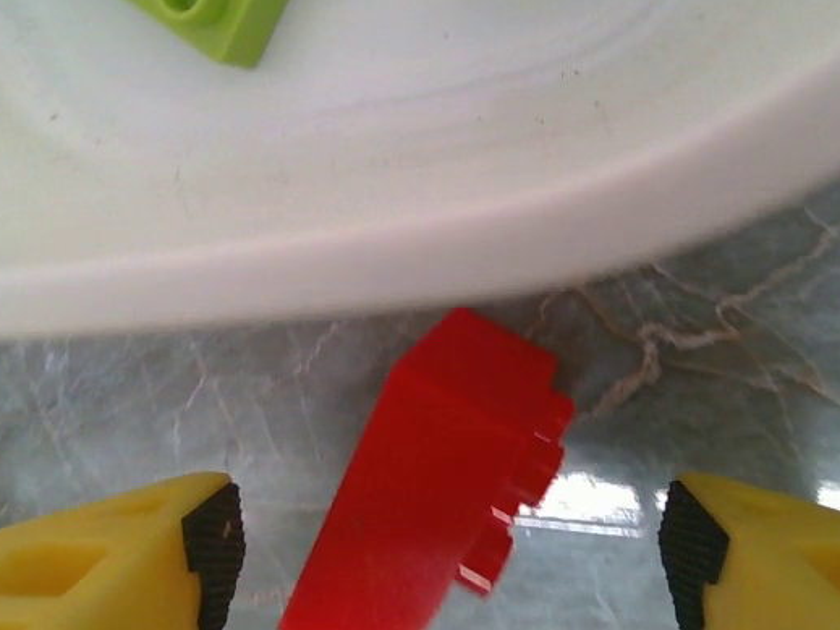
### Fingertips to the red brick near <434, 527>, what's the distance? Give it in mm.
12mm

